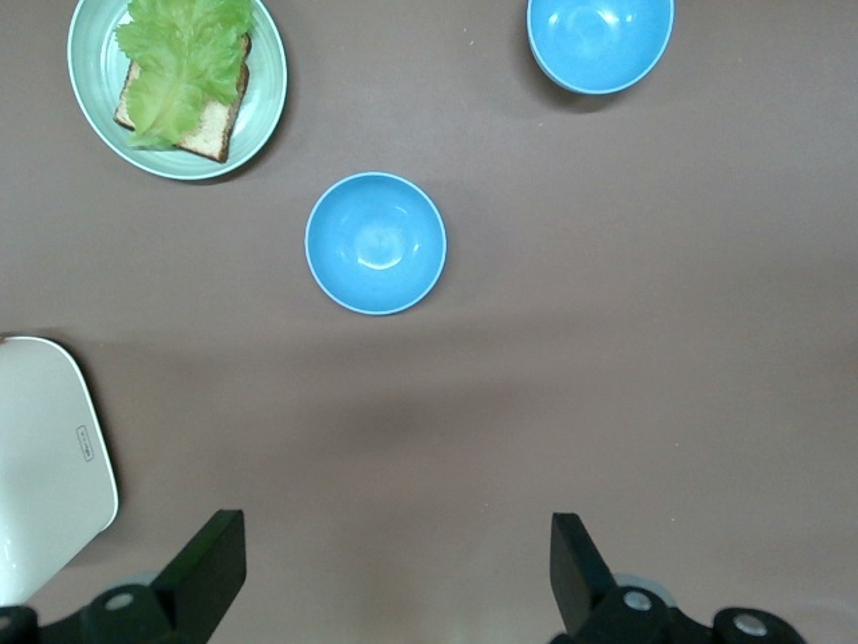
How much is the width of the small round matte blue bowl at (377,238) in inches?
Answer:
approx. 5.3 inches
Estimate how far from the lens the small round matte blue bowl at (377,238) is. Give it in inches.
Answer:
approx. 21.1 inches
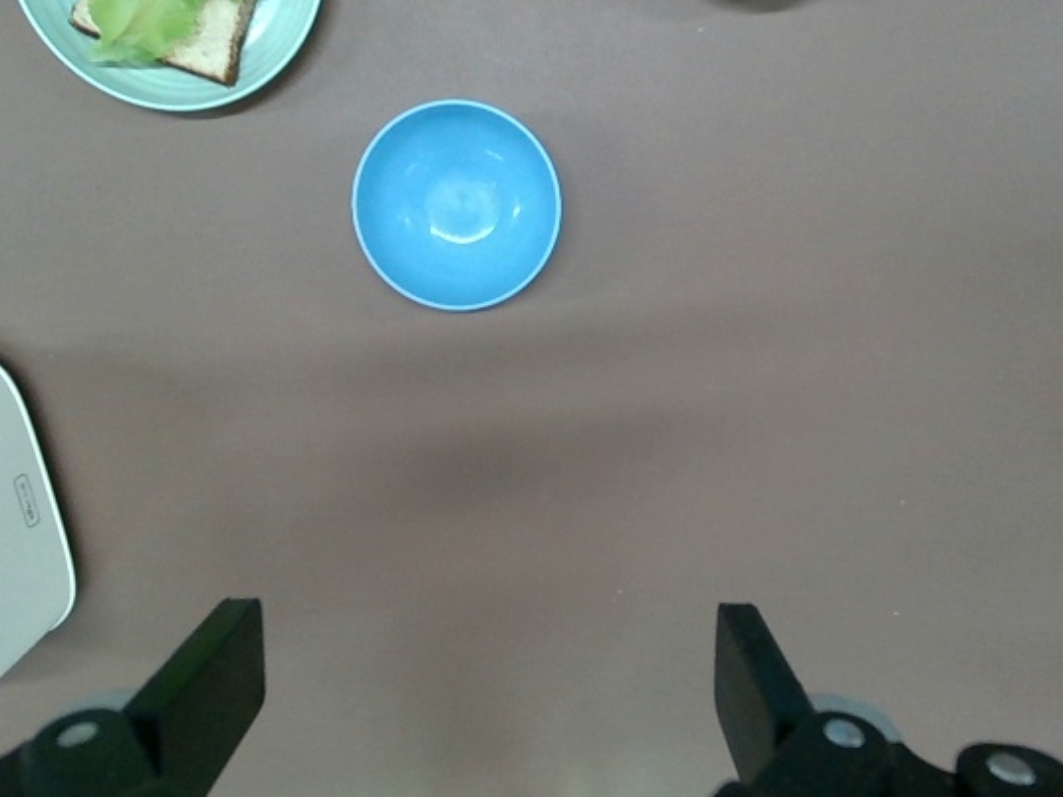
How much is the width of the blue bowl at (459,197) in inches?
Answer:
approx. 5.3 inches
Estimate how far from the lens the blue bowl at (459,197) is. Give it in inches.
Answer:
approx. 21.1 inches
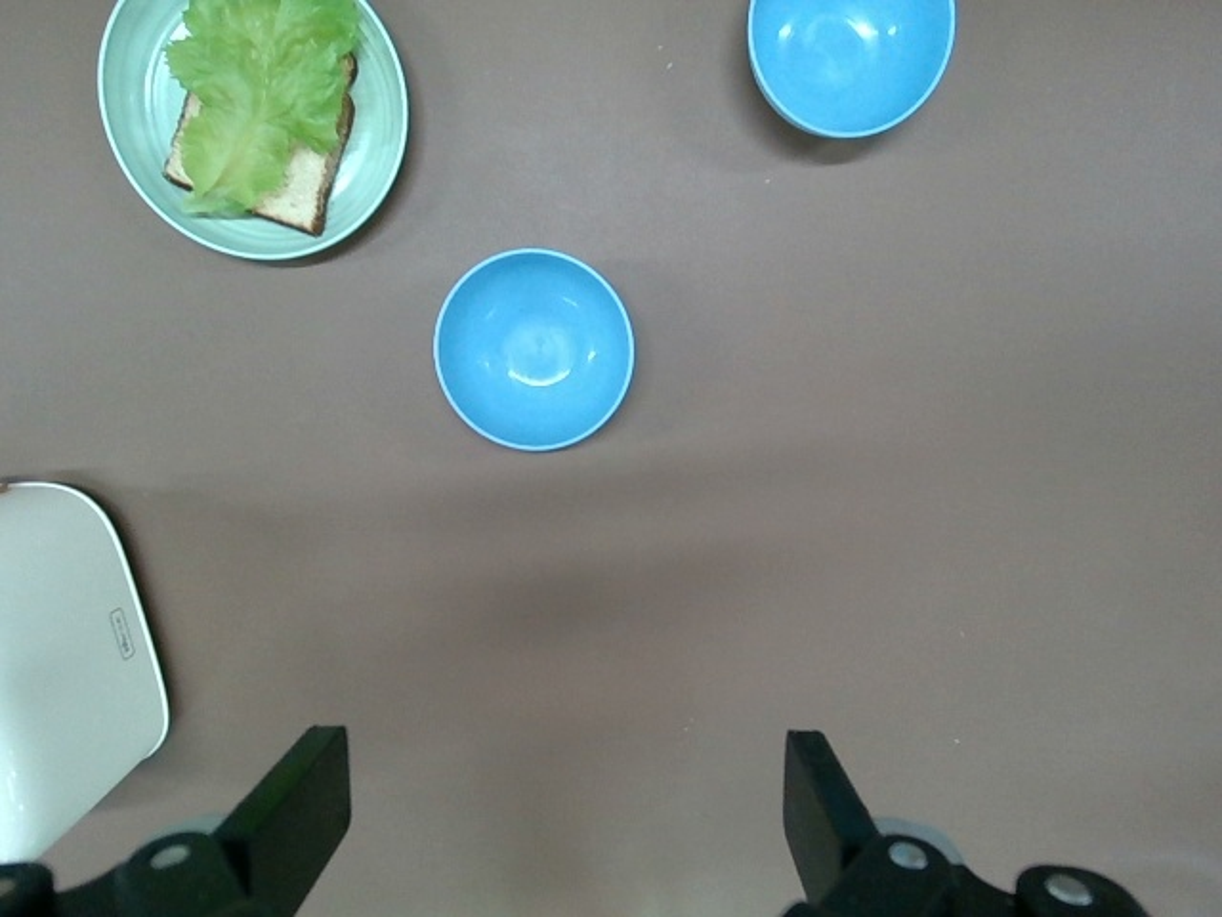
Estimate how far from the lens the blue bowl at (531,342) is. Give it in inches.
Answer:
approx. 21.2 inches
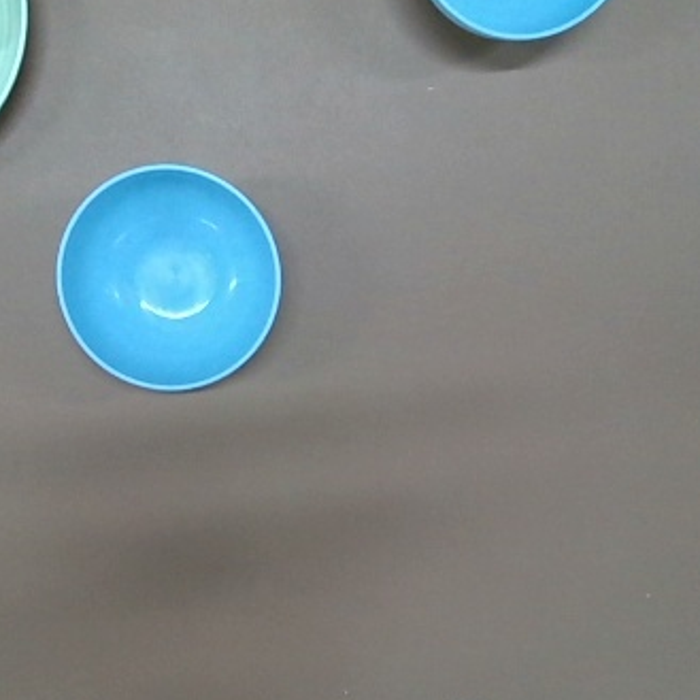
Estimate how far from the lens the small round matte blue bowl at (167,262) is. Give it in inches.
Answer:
approx. 21.0 inches
